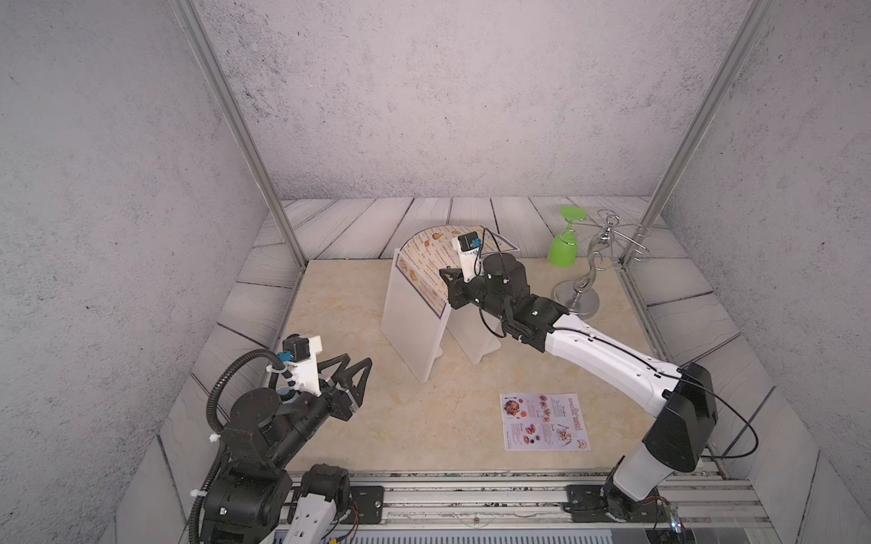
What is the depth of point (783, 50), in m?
0.684
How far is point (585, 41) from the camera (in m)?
0.770
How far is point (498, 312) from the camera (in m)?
0.611
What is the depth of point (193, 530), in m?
0.407
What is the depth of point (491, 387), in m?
0.926
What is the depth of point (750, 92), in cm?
75.9
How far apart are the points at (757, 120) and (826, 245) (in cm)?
31.7
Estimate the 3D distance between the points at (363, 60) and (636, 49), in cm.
62.6
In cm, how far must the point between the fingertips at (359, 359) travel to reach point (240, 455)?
22.8
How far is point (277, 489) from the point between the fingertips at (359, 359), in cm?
22.9
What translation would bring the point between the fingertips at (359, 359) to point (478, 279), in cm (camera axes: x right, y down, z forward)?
21.7, -14.5, 5.1
